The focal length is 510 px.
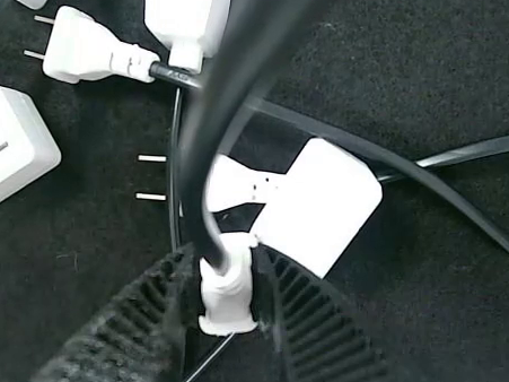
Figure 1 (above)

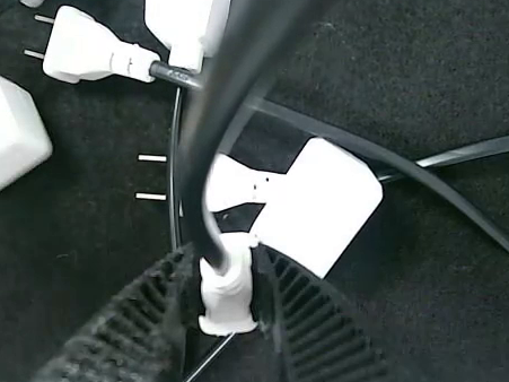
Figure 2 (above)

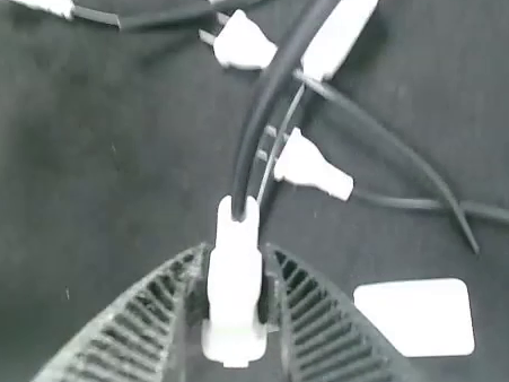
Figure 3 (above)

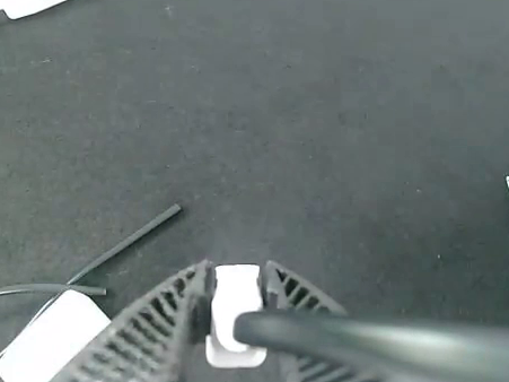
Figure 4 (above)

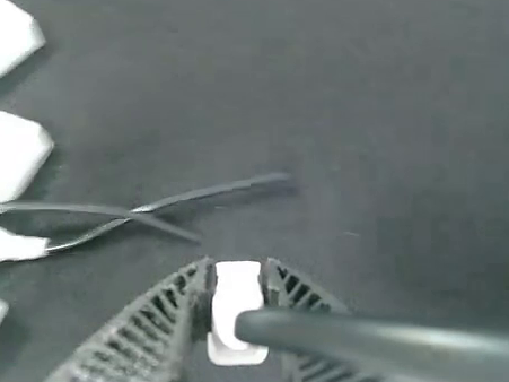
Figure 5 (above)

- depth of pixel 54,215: 0.26 meters
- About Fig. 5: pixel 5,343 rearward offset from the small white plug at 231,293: 0.12 meters
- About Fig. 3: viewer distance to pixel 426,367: 0.24 meters
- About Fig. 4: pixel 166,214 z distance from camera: 0.27 meters
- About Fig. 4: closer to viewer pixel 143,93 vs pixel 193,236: pixel 193,236
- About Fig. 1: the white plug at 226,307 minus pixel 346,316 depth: 0.02 meters
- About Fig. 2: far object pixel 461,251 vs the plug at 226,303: pixel 461,251
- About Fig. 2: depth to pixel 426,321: 0.16 meters
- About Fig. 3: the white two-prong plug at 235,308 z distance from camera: 0.12 meters
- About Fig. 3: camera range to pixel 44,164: 0.27 meters
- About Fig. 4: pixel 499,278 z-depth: 0.25 meters
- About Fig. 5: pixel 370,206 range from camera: 0.25 meters
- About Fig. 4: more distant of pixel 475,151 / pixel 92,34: pixel 92,34
